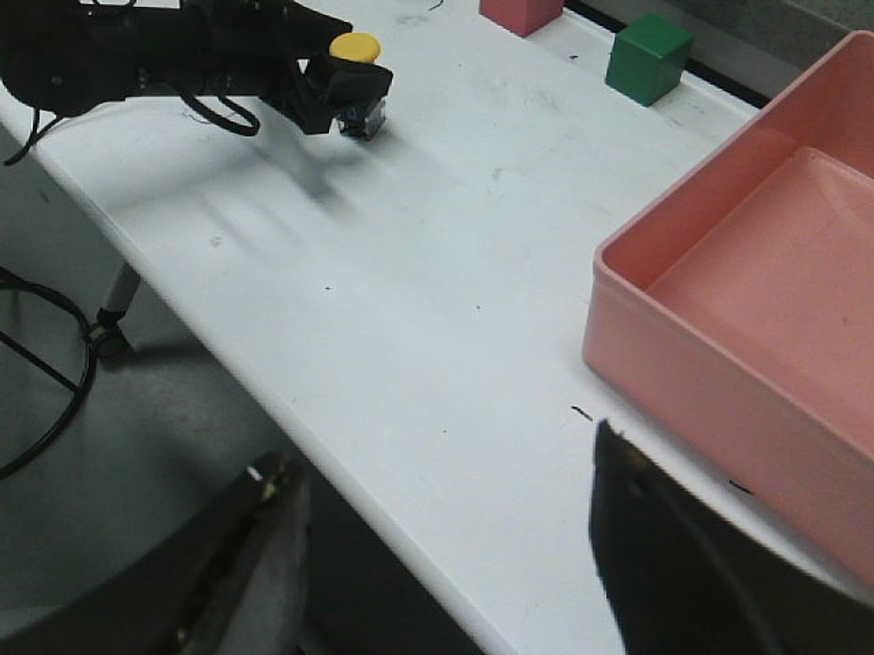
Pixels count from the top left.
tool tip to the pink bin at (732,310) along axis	13 inches.
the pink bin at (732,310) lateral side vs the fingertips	Right.
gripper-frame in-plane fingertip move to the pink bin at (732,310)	Right: 8 inches, down: 4 inches.
